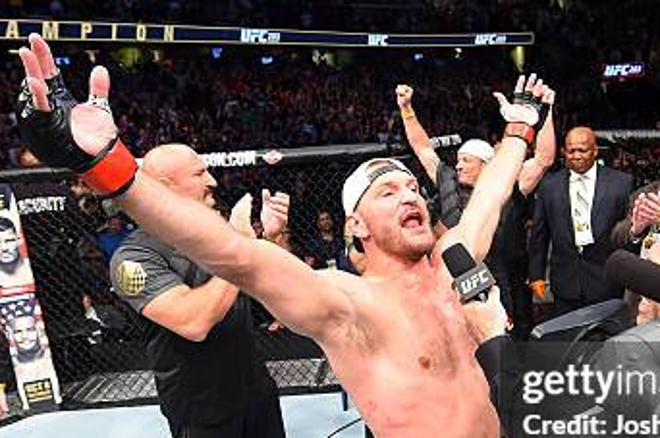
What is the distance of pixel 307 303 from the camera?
4.99 feet

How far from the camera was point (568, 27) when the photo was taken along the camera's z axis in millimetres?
19711

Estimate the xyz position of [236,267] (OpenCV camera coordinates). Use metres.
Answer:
(-0.20, 0.11, 1.41)

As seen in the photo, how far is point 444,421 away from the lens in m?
1.60

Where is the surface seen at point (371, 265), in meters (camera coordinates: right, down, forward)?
(0.13, 0.14, 1.89)

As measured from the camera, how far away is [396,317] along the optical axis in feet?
5.53

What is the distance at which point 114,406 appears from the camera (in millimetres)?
4454

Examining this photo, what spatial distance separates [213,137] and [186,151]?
1295 cm

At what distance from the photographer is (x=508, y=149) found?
2.36 metres

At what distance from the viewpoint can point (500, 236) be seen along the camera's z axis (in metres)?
3.60

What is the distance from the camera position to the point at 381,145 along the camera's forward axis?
4257 millimetres

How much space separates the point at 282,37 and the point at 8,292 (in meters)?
12.8

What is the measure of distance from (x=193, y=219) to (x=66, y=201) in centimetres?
351

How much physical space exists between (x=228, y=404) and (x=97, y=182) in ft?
4.74

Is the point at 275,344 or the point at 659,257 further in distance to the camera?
the point at 275,344

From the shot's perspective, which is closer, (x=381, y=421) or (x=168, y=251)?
(x=381, y=421)

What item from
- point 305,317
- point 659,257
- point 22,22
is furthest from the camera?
point 22,22

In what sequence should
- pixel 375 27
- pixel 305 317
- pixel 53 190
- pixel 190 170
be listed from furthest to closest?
1. pixel 375 27
2. pixel 53 190
3. pixel 190 170
4. pixel 305 317

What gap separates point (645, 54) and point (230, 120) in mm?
12107

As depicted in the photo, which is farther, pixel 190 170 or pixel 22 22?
pixel 22 22

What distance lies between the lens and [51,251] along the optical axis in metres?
4.66

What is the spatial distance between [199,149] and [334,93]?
577 cm

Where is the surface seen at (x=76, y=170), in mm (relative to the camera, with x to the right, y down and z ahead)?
(-471, -86, 1257)
